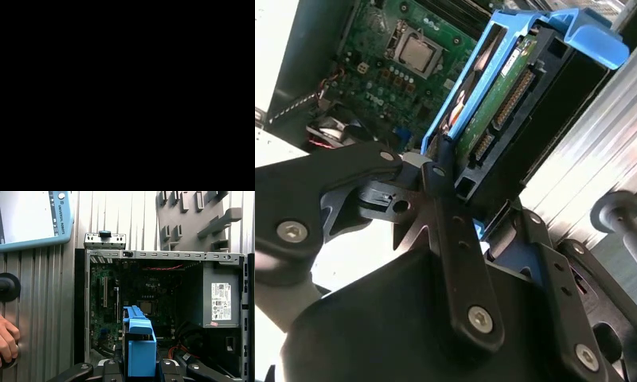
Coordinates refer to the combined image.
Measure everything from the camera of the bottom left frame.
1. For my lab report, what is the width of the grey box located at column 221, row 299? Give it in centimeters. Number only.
13.1
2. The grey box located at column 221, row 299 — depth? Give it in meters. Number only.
0.326
